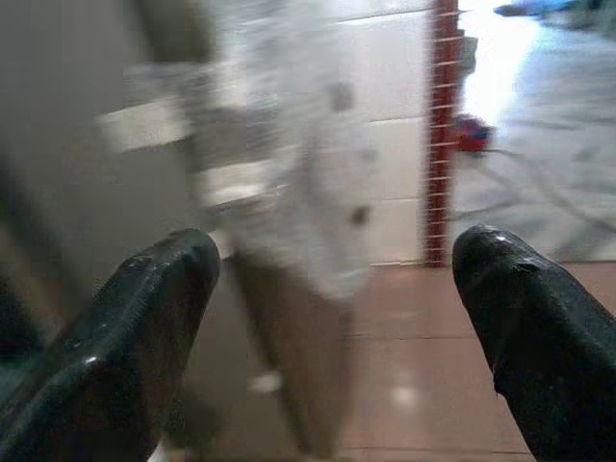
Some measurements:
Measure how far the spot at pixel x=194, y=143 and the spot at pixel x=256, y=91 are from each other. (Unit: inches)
It's about 2.7in.

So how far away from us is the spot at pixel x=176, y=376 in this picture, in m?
Around 0.077m.

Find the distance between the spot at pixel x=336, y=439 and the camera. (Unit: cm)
I'd say 80.3cm.

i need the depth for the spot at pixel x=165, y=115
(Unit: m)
About 0.319m.

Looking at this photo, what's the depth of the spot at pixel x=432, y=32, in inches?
The spot at pixel x=432, y=32 sits about 32.0in away.

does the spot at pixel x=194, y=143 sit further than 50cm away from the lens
Nope.

